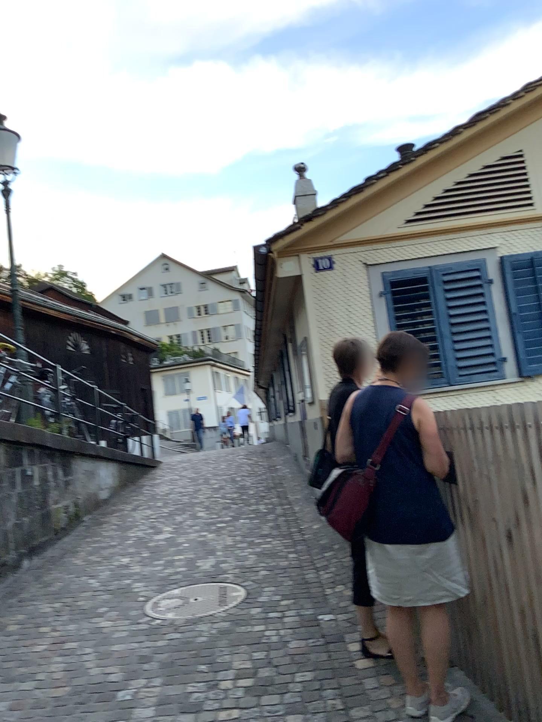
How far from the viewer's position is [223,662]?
3.18m

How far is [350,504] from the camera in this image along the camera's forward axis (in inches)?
98.0

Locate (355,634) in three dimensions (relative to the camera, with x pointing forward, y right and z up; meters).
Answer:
(3.36, 0.48, -1.58)

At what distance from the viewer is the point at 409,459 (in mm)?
2498

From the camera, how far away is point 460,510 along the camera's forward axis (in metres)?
2.45

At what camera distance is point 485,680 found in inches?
96.1

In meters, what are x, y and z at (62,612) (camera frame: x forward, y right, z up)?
(4.14, -1.43, -1.79)

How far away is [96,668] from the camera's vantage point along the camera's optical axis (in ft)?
10.7

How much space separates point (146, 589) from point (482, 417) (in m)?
3.24

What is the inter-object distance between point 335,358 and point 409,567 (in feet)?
3.64

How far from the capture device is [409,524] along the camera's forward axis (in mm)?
2467

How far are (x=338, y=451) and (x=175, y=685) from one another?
1472mm

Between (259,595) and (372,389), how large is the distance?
7.36ft

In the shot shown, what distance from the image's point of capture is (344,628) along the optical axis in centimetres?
349

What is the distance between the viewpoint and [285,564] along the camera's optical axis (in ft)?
16.0

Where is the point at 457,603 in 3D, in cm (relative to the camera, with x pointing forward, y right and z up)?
(263, 82, -110)
